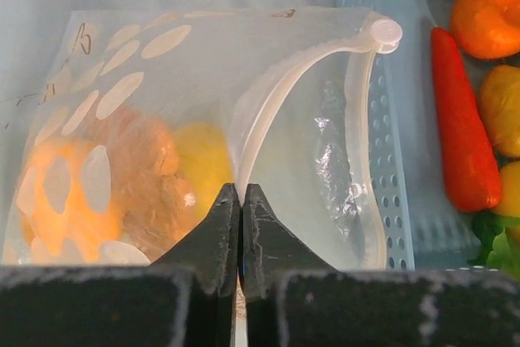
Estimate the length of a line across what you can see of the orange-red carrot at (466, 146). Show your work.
Actual span ≈ 16.8 cm
Endpoints: (447, 32), (477, 211)
Span in pixels = sqrt((477 - 447)^2 + (211 - 32)^2) = 181 px
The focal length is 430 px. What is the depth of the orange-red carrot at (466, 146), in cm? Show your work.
Distance from the camera = focal length * actual span / span in pixels = 430 * 16.8 / 181 = 39.9 cm
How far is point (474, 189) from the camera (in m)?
0.36
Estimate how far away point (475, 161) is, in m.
0.36
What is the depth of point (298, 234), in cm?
35.2
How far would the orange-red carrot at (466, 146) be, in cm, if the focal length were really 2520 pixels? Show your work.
Distance from the camera = focal length * actual span / span in pixels = 2520 * 16.8 / 181 = 233.9 cm
